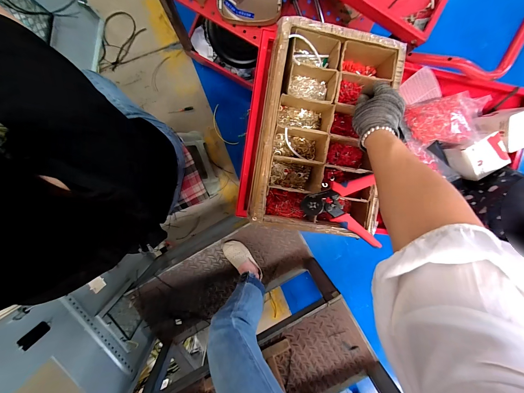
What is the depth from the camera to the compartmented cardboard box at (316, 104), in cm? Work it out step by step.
Edges: (345, 27), (309, 231)
Actual size across the view ≈ 43.0 cm
Apparent size = √((345 − 309)² + (231 − 27)²) = 207 px
Focal length ≈ 230 px
Depth = focal length × actual size / apparent size = 230 × 43.0 / 207 = 47.8 cm
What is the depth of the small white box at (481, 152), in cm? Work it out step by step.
Edges: (450, 167), (506, 148)
Actual size across the view ≈ 13.9 cm
Apparent size = √((506 − 450)² + (167 − 148)²) = 59 px
Depth = focal length × actual size / apparent size = 230 × 13.9 / 59 = 54.2 cm
